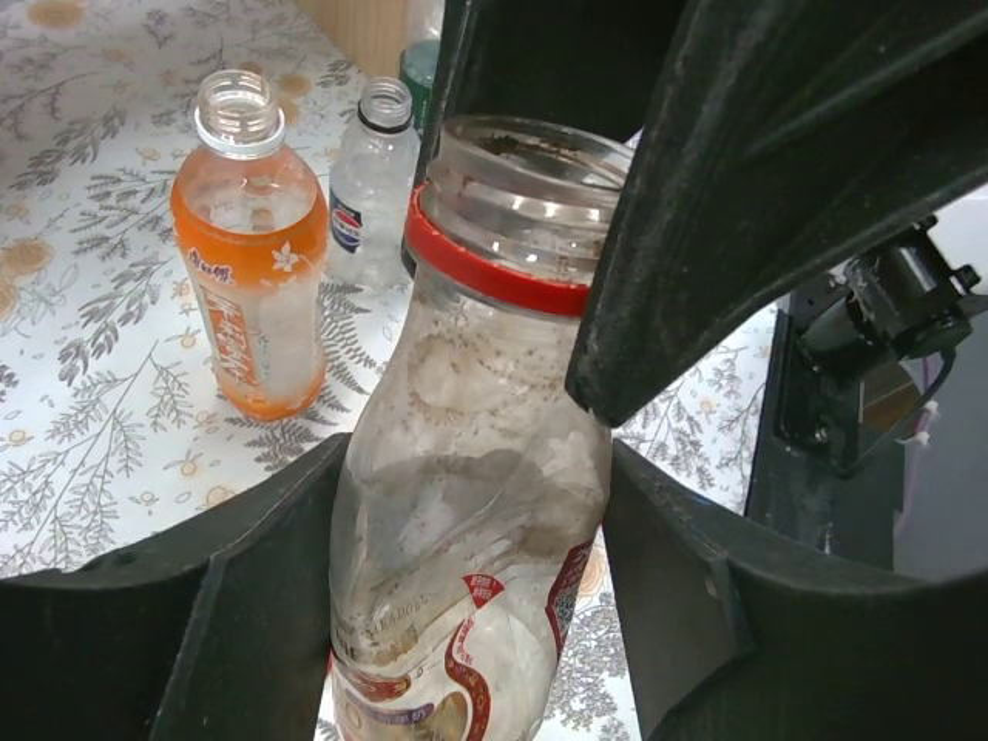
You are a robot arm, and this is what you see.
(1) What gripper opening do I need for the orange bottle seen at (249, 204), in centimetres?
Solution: approx. 5.9 centimetres
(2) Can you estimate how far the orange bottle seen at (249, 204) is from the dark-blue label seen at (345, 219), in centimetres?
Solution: approx. 15.3 centimetres
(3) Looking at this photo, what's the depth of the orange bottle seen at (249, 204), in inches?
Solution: approx. 9.1 inches
